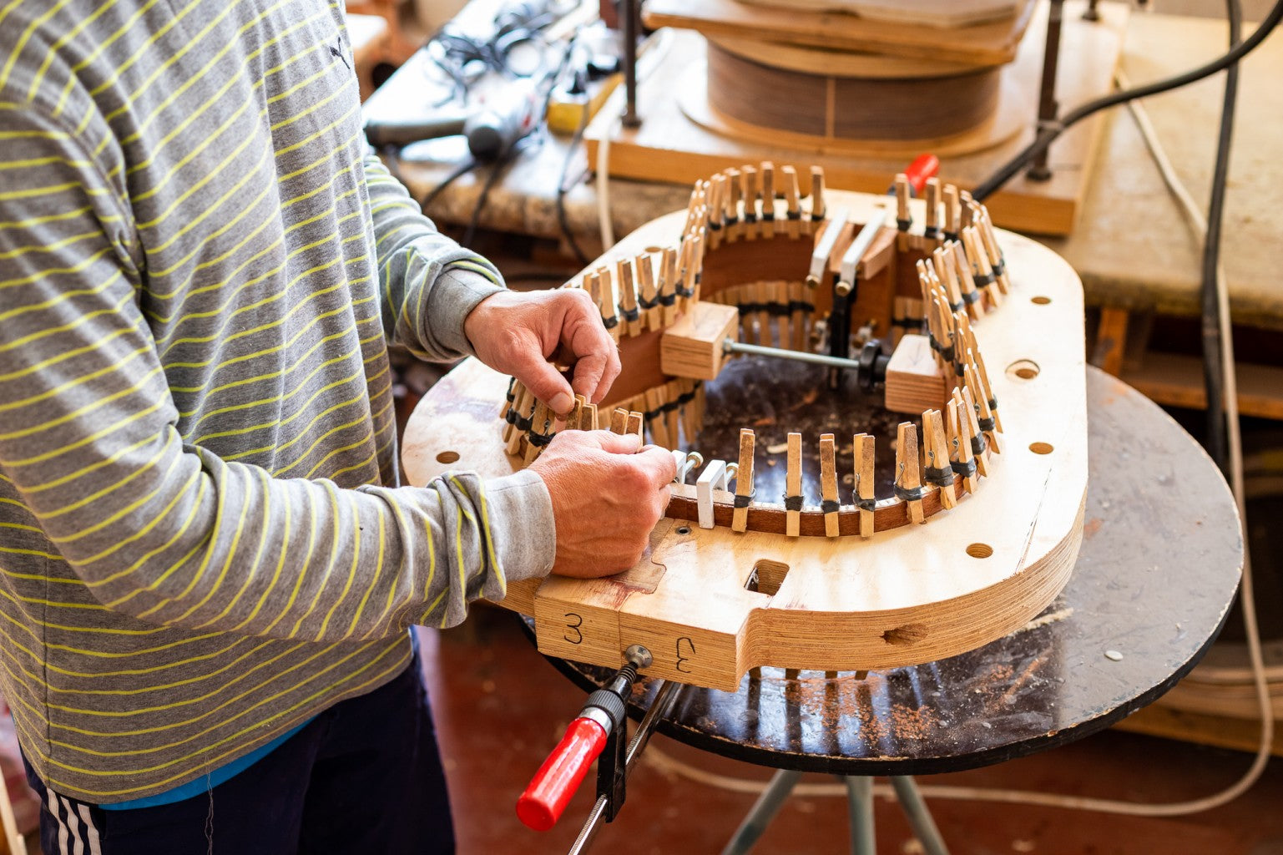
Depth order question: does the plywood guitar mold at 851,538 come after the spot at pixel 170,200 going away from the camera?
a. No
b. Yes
b. Yes
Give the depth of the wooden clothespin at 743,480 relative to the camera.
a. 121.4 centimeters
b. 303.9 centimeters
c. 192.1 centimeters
a. 121.4 centimeters
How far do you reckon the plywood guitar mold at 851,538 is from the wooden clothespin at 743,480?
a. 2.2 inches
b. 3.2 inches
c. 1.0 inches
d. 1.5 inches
b. 3.2 inches
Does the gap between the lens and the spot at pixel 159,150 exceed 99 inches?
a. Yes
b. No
b. No
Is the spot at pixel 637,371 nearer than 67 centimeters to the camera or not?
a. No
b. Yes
a. No
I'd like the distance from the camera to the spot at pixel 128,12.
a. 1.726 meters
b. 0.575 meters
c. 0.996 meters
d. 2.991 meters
c. 0.996 meters
